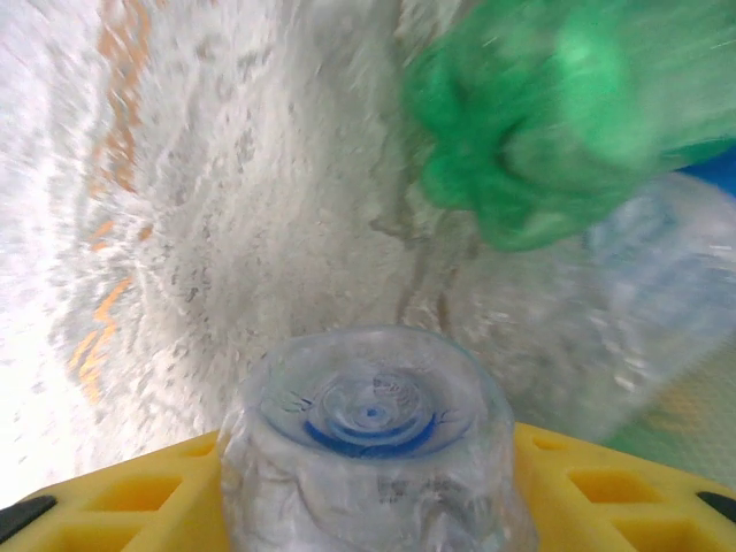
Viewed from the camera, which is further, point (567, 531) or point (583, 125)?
point (583, 125)

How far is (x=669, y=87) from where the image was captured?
101 mm

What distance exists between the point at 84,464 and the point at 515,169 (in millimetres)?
130

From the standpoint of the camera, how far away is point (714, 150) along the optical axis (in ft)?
0.396

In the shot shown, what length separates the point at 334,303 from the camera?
5.43 inches

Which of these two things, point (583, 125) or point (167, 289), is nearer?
point (583, 125)

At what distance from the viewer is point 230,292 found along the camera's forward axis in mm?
123

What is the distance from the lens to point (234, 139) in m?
0.114

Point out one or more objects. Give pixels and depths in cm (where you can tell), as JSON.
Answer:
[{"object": "blurred green bottle", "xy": [541, 128], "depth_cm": 9.2}, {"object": "clear bottle", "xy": [374, 427]}]

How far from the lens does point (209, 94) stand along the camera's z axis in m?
0.109

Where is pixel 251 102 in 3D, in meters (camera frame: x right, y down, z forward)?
(-0.030, -0.044, 0.114)

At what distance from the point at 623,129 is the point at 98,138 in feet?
0.384

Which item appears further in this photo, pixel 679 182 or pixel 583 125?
pixel 679 182

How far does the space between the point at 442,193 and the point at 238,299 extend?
64 millimetres

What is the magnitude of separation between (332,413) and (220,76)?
0.085m

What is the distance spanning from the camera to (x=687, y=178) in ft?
0.430

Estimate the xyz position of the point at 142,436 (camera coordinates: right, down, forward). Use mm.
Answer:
(-62, 44, 122)

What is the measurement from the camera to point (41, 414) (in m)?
0.110
